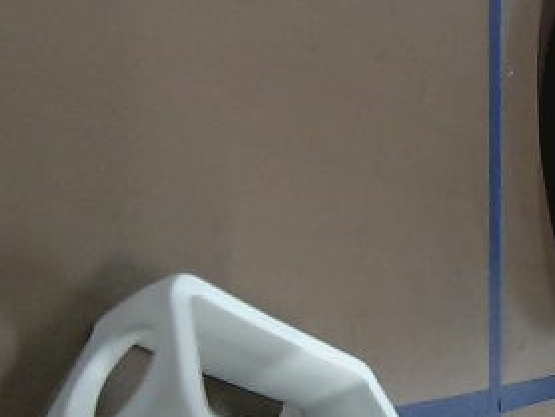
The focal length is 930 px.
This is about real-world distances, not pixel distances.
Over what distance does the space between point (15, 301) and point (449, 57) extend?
18.5 cm

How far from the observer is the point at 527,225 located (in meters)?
0.36

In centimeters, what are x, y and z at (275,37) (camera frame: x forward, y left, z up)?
(22.4, 0.0, 4.1)

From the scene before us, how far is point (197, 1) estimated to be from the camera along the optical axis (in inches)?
7.98

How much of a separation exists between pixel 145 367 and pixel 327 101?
92 millimetres

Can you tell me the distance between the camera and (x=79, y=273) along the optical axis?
0.566 ft

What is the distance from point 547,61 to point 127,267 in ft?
0.84

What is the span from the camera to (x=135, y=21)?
0.615ft

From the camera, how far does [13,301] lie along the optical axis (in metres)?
0.16

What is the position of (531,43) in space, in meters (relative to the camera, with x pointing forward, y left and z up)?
(0.366, -0.102, 0.067)

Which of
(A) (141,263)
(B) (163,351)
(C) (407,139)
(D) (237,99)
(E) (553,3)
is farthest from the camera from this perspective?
(E) (553,3)

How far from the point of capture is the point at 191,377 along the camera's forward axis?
0.14m

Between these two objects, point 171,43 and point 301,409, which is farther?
point 301,409

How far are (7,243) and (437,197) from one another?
0.531ft

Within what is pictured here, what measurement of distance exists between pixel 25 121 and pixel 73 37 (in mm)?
20

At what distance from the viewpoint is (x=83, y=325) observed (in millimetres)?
172

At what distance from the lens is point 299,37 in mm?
232

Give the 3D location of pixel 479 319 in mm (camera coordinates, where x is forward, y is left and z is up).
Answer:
(315, -70, -39)

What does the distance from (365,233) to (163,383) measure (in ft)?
0.39

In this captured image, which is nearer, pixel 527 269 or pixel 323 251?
pixel 323 251

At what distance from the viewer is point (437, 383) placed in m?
0.29

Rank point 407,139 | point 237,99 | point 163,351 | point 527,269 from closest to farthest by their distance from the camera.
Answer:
point 163,351, point 237,99, point 407,139, point 527,269
